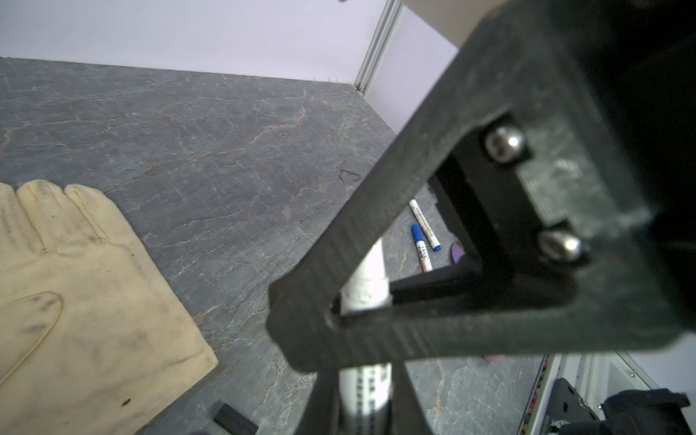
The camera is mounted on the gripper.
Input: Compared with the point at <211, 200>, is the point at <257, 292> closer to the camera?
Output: Yes
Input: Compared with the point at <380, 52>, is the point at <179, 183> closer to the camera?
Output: Yes
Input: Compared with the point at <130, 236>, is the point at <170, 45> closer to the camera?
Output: No
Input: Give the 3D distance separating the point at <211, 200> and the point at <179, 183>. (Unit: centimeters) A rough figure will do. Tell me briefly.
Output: 4 centimeters
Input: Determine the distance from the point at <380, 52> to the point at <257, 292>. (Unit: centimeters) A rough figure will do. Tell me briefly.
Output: Close to 67 centimeters.
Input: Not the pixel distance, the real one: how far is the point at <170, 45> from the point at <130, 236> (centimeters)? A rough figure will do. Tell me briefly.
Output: Roughly 34 centimeters in a straight line.
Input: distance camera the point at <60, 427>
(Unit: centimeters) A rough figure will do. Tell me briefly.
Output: I'd estimate 18 centimeters.
